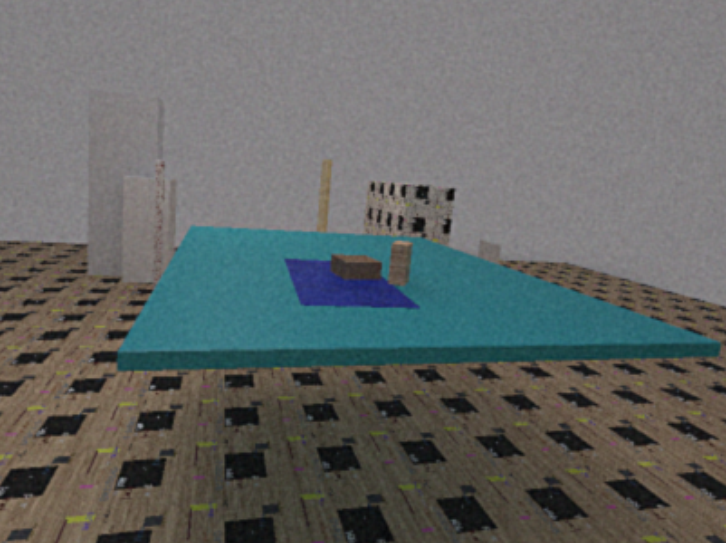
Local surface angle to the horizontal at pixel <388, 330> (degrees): 0
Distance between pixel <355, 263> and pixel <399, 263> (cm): 10.5
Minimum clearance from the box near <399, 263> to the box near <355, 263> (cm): 2.7
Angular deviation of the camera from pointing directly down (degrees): 79
